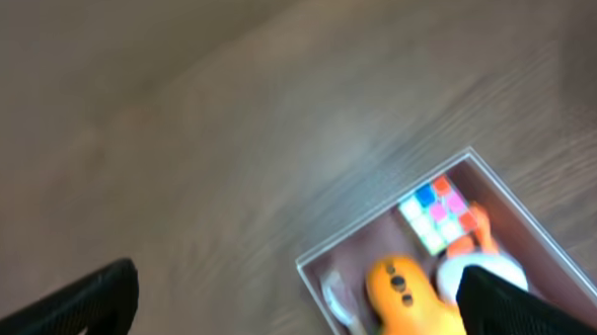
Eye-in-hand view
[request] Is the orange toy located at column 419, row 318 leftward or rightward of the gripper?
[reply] Right.
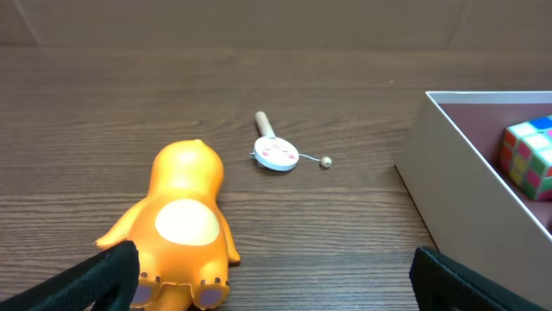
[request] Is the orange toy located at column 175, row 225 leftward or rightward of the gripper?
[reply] Left.
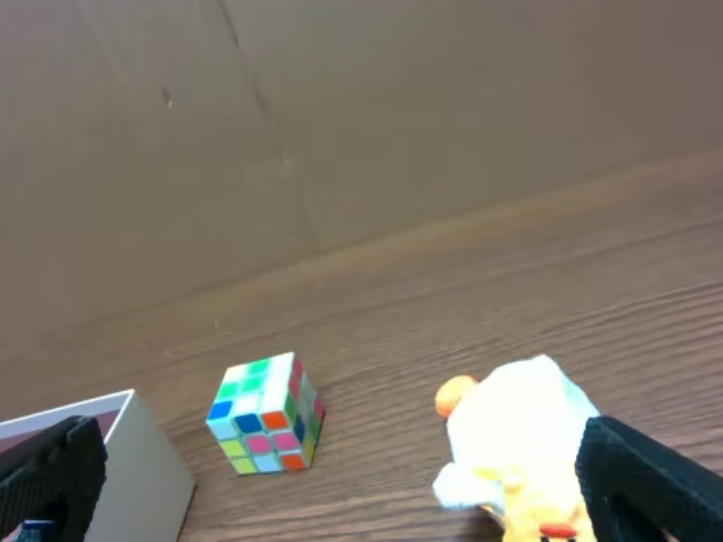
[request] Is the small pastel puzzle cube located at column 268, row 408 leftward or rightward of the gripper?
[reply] Left.
